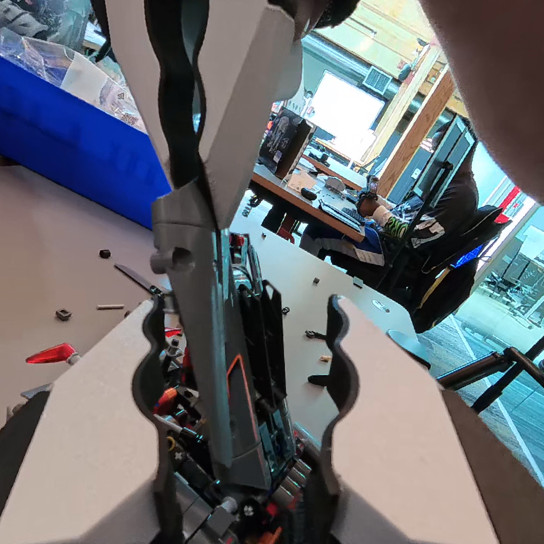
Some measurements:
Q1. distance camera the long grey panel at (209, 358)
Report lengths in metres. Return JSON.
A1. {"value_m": 0.140}

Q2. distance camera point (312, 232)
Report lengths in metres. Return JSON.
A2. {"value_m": 2.180}

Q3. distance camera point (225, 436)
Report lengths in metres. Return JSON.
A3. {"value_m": 0.148}

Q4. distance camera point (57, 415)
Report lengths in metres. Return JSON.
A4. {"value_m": 0.077}

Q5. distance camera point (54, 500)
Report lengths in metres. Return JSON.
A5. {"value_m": 0.059}

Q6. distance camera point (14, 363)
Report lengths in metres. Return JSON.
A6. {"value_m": 0.229}

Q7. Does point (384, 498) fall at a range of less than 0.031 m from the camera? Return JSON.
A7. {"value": false}

